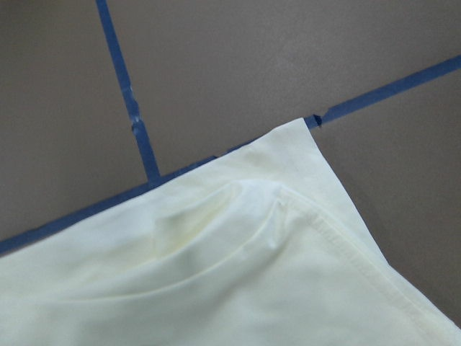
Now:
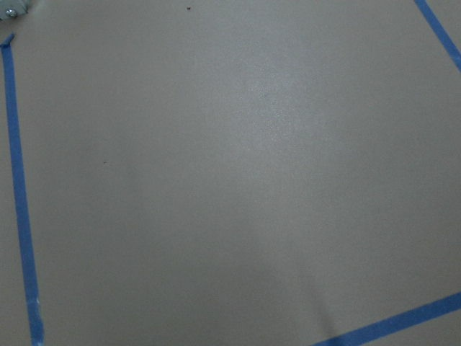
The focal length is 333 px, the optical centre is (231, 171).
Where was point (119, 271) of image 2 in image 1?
[200, 58]
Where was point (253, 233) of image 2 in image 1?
[322, 13]
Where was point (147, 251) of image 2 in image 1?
[224, 41]
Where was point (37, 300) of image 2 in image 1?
[130, 88]
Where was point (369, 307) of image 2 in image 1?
[443, 51]
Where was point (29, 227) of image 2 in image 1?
[117, 40]
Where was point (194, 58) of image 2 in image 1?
out of view
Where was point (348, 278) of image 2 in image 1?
[420, 32]
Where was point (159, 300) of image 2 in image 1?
[240, 73]
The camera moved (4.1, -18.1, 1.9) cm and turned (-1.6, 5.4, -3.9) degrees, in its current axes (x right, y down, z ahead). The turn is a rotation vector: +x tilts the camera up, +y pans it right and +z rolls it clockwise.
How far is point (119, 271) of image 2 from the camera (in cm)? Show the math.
Same point in image 1: (200, 58)
Lens distortion: small
Corrected for the turn = (200, 58) rotated by (1.6, -5.4, 3.9) degrees = (176, 43)
Disparity in y = 43 - 271 = -228 px
Pixels from centre = 43 - 171 = -128 px
Depth = (focal length × move down - pixels from centre × move ahead) / disparity = (333 × (-18.1) - (-128) × 1.9) / (-228) = (-6027.3 - (-243.2)) / (-228) = -5784.1 / (-228) = 25.4 cm
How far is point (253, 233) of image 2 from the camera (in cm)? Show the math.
Same point in image 1: (322, 13)
Lens distortion: small
Corrected for the turn = (322, 13) rotated by (1.6, -5.4, 3.9) degrees = (301, 11)
Disparity in y = 11 - 233 = -222 px
Pixels from centre = 11 - 171 = -160 px
Depth = (focal length × move down - pixels from centre × move ahead) / disparity = (333 × (-18.1) - (-160) × 1.9) / (-222) = (-6027.3 - (-304)) / (-222) = -5723.3 / (-222) = 25.8 cm
